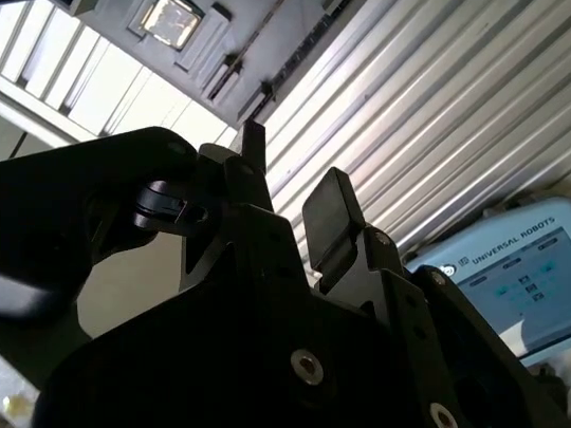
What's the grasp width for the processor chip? Approximately 1.3 in.
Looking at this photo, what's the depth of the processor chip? Approximately 12.3 in.
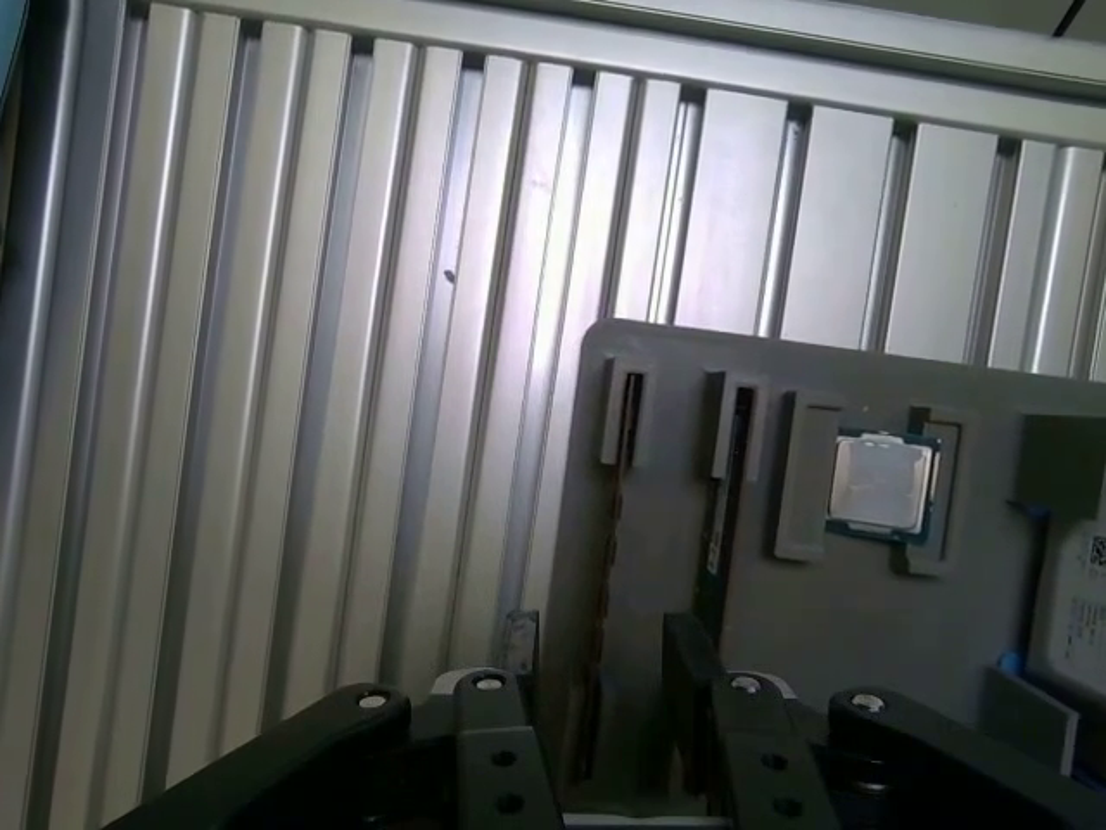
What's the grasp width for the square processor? Approximately 1.3 in.
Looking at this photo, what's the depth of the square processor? Approximately 9.1 in.
